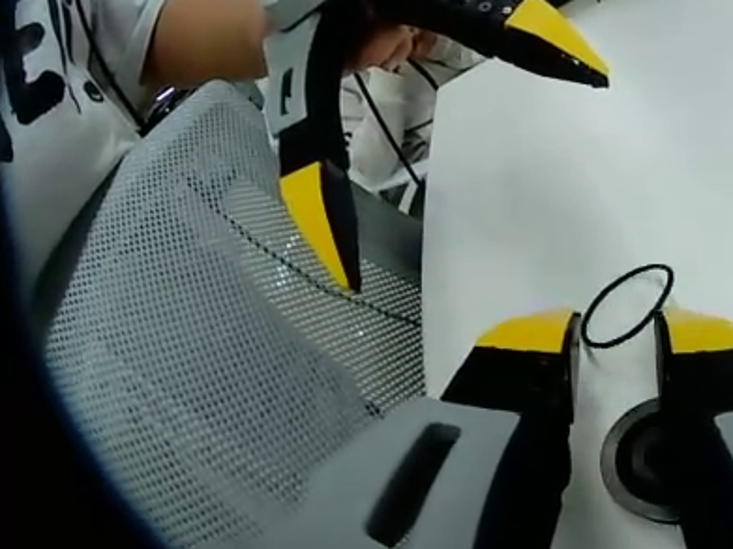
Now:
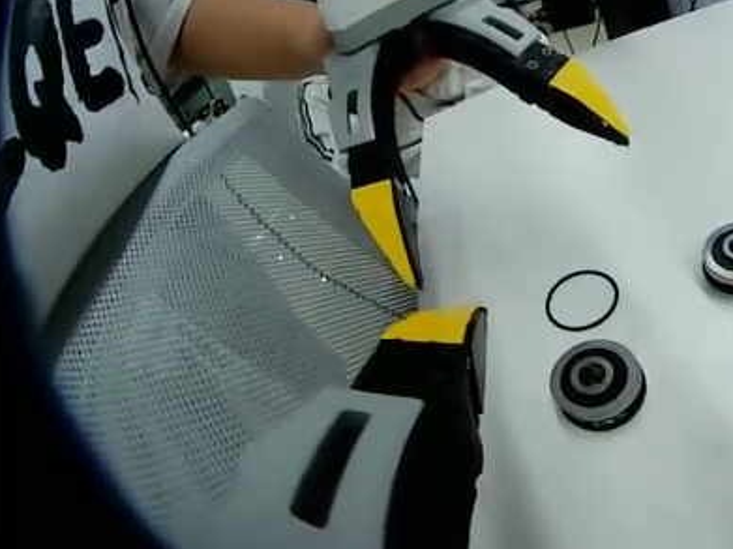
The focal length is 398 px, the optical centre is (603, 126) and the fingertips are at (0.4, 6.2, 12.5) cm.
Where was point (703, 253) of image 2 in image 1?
out of view
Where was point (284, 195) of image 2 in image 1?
[258, 195]
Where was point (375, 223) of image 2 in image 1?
[303, 215]
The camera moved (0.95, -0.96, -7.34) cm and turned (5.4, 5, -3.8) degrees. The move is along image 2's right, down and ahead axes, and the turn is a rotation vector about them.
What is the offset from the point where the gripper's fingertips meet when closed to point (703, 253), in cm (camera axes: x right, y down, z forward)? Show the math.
Match in image 1: out of view, so can't triangulate
Estimated depth ~ 19.8 cm
Right of the camera ~ 5.3 cm
Down from the camera ~ 6.7 cm
From the fingertips = (right, down, depth) - fingertips = (5.3, 6.7, 19.8) - (0.4, 6.2, 12.5) = (4.9, 0.5, 7.3) cm
Would the fingertips close on that exact spot? no
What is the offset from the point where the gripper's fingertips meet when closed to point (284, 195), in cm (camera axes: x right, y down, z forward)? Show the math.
Match in image 1: (258, 195)
Lens distortion: too large to triangulate
Estimated depth ~ 21.3 cm
Right of the camera ~ -22.8 cm
Down from the camera ~ 5.0 cm
From the fingertips = (right, down, depth) - fingertips = (-22.8, 5.0, 21.3) - (0.4, 6.2, 12.5) = (-23.2, -1.2, 8.8) cm
Would the fingertips close on that exact spot? no
